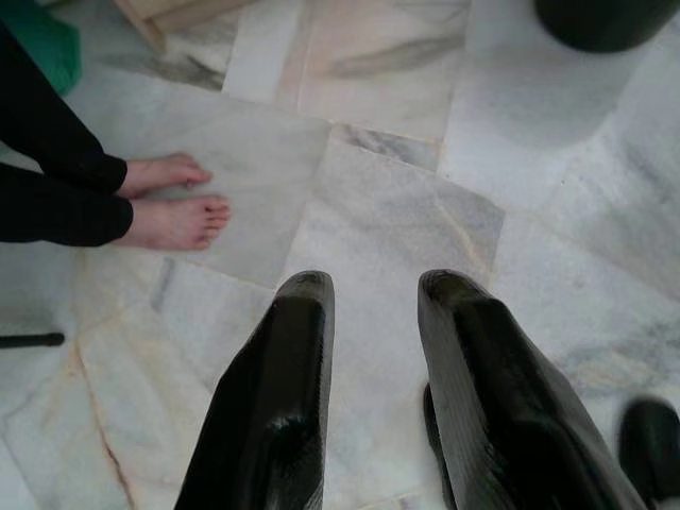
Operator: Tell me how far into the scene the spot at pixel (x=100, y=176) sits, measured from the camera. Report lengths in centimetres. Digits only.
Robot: 67.8
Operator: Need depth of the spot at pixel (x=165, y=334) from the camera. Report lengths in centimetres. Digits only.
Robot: 71.6
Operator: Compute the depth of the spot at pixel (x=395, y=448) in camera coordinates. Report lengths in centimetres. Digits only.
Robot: 61.9
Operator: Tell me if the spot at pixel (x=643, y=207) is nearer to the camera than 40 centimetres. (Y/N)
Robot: N
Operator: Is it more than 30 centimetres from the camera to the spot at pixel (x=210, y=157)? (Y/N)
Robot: Y
